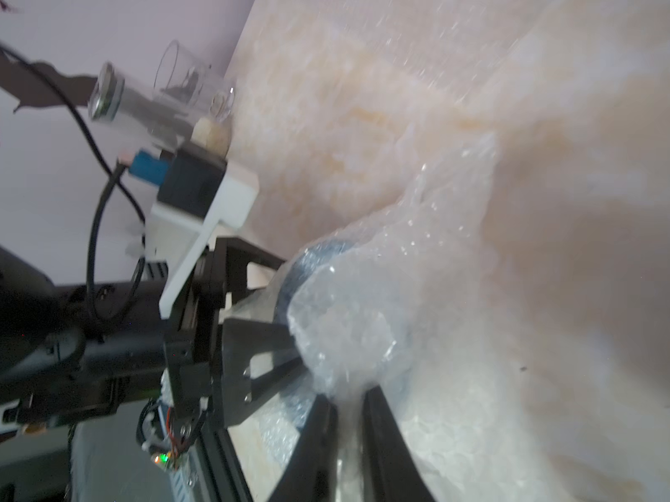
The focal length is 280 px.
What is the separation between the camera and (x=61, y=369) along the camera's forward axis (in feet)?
0.540

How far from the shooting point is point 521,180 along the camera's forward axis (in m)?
0.167

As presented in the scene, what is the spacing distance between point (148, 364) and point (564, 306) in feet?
0.803

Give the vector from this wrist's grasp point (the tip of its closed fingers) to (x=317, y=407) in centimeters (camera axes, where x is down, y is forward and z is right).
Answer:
(-0.6, -1.4, -1.1)

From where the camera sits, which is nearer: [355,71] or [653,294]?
[653,294]

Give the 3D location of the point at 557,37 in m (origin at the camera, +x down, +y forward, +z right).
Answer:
(-0.125, 0.165, 0.140)

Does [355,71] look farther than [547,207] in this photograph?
Yes

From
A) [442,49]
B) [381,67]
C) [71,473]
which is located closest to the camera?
[442,49]

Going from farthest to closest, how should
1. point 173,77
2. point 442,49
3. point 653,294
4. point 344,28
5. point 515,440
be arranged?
point 173,77 > point 344,28 > point 442,49 > point 515,440 > point 653,294

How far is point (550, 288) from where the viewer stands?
0.490ft

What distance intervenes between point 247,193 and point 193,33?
51.5cm

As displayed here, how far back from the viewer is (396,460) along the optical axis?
63 millimetres

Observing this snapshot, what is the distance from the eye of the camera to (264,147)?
0.378 m

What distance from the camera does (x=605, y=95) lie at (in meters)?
0.145

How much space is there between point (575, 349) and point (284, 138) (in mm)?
334

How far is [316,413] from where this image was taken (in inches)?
3.14

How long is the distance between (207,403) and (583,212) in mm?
243

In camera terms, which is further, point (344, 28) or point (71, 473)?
point (71, 473)

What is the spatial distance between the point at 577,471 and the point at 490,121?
190mm

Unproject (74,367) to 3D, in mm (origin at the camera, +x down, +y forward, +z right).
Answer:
(62, 169, -147)

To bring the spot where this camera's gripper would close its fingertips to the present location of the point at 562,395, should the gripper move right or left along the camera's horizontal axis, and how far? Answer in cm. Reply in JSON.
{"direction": "right", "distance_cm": 11.1}

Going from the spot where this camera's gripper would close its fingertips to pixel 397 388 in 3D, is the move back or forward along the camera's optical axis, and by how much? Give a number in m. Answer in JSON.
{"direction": "forward", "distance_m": 0.071}

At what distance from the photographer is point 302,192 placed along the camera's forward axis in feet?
1.012

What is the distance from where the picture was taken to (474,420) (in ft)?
0.530

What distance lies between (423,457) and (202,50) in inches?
25.56

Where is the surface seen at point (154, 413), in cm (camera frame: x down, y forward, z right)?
(22.0, 42.9, -26.0)

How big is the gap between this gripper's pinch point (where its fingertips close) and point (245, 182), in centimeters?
11.9
